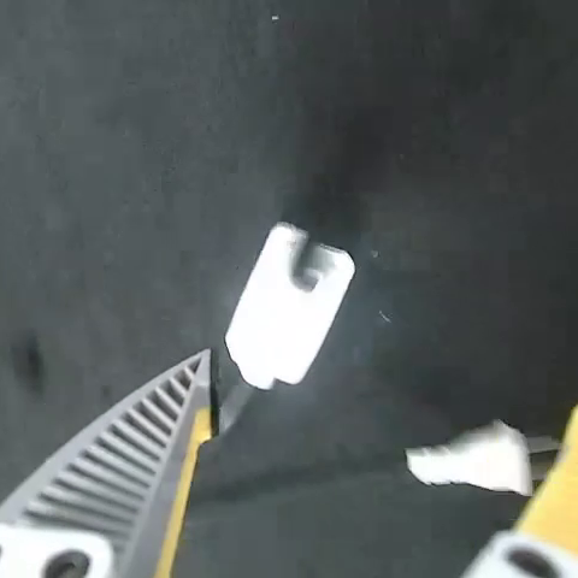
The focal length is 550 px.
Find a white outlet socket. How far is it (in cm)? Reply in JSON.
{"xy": [288, 307], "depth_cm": 19.2}
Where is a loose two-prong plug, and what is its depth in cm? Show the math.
Location: (469, 458)
Opposite edges: (418, 447), (551, 461)
Apparent size = √((551 − 418)² + (461 − 447)²) = 134 px
Real size ≈ 5.3 cm
Depth = focal length × real size ÷ apparent size = 550 × 5.3 ÷ 134 = 21.8 cm
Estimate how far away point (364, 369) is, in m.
0.22
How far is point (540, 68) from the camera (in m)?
0.18
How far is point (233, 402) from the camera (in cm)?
22.4
